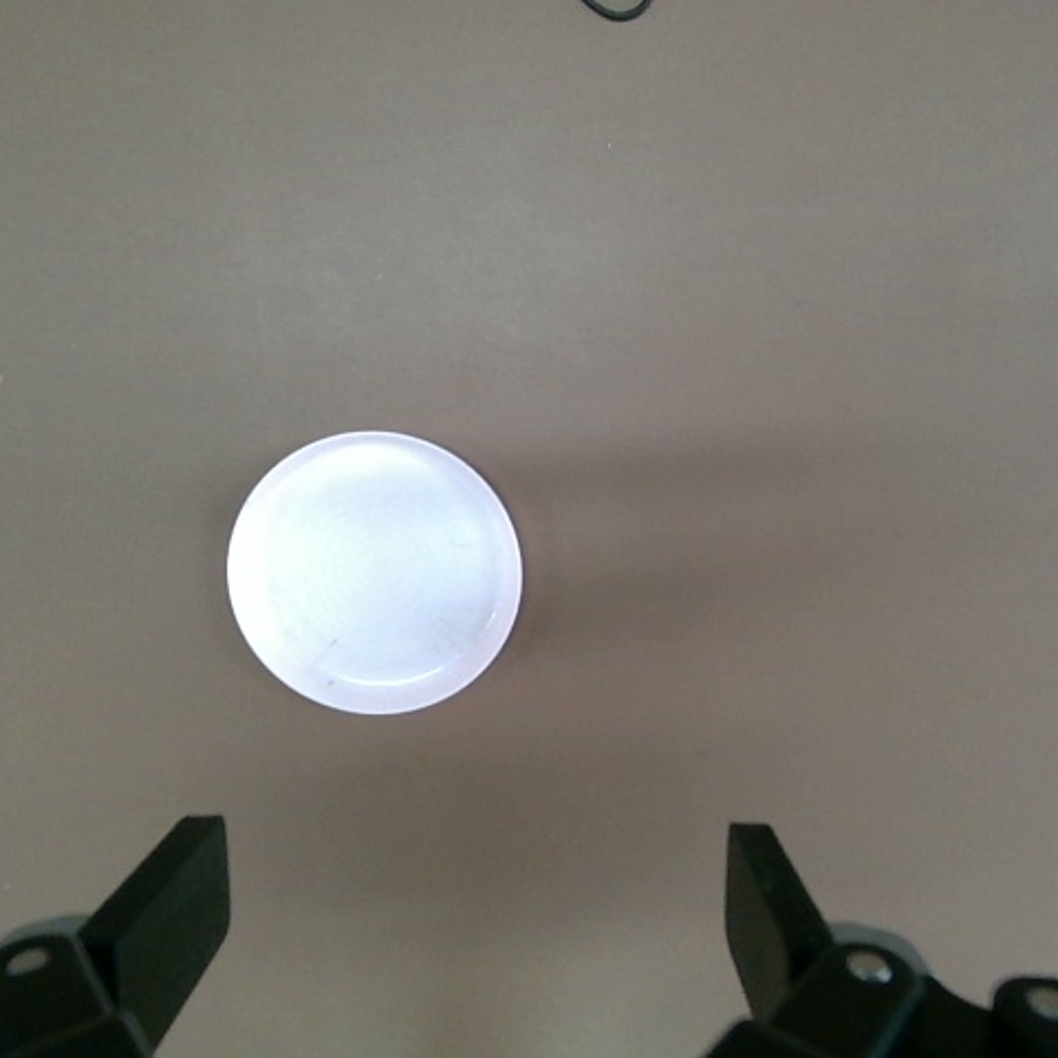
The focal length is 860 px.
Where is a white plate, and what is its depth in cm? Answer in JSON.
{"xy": [375, 574], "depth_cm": 56.0}
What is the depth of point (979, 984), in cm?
65.1
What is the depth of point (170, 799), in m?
0.580
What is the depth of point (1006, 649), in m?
0.600
